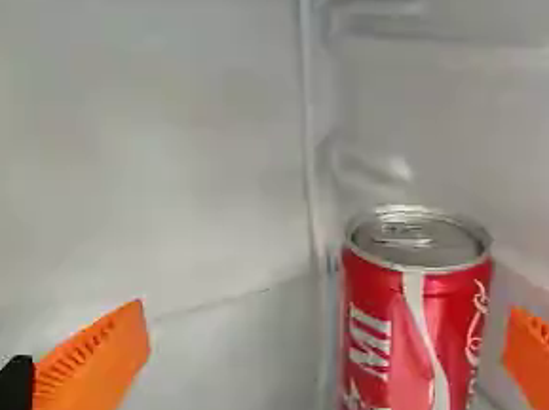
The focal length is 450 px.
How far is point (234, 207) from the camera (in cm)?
31.0
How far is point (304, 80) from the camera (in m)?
0.306
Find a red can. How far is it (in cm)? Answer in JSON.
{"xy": [416, 262], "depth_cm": 15.6}
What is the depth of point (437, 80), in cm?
21.6
